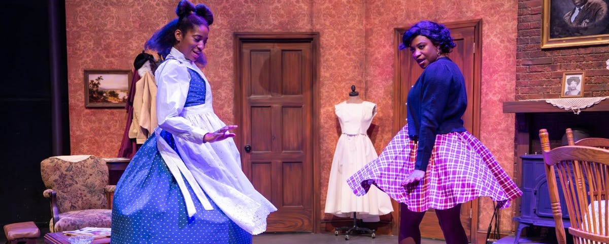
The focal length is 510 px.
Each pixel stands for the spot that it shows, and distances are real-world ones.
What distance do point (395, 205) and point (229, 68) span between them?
2231mm

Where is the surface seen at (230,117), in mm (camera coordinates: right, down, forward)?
(-770, -45, 5258)

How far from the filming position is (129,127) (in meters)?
4.72

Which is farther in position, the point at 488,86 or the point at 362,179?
the point at 488,86

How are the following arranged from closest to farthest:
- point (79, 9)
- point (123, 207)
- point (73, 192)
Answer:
point (123, 207) < point (73, 192) < point (79, 9)

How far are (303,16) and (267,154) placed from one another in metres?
1.49

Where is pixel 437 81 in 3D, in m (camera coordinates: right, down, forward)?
(0.62, -0.19, 2.38)

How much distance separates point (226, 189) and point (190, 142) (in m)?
0.27

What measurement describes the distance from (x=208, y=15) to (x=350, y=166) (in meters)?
2.81

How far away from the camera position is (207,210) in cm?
221

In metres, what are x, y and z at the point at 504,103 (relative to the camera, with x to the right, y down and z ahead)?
(1.76, -0.16, 4.46)

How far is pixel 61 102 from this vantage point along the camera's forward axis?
5.31 meters

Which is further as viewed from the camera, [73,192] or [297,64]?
[297,64]

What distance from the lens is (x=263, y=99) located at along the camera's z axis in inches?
209

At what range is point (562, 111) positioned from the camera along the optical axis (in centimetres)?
424

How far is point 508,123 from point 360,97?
1.48 meters

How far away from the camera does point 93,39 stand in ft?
16.7

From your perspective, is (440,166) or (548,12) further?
(548,12)

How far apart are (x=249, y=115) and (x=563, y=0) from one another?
3132mm

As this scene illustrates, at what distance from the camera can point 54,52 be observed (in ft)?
16.7

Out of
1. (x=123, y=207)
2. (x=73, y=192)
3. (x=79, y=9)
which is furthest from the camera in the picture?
(x=79, y=9)

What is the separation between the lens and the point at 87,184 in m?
4.28

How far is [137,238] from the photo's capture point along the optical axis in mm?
2148
